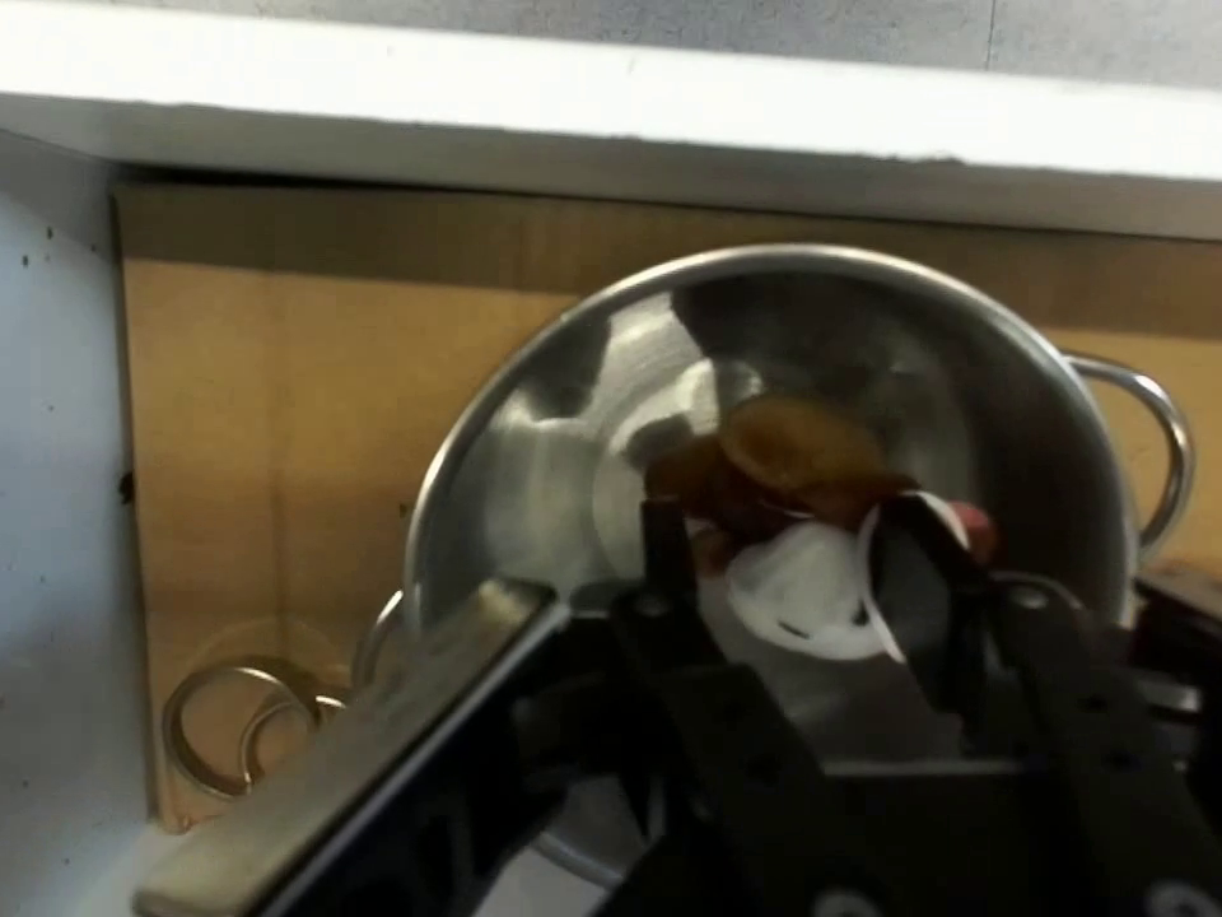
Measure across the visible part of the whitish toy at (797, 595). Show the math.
Real span ≈ 2.3 cm
Edge pixels: (781, 534), (813, 654)
Apparent span = sqrt((813 - 781)^2 + (654 - 534)^2) = 124 px
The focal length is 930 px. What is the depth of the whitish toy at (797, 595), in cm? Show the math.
Depth = focal length * real span / apparent span = 930 * 2.3 / 124 = 17.2 cm
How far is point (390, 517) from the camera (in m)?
0.21
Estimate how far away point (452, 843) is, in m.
0.10
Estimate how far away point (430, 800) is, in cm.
9.5
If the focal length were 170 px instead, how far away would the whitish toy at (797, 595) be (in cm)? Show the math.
Depth = focal length * real span / apparent span = 170 * 2.3 / 124 = 3.2 cm
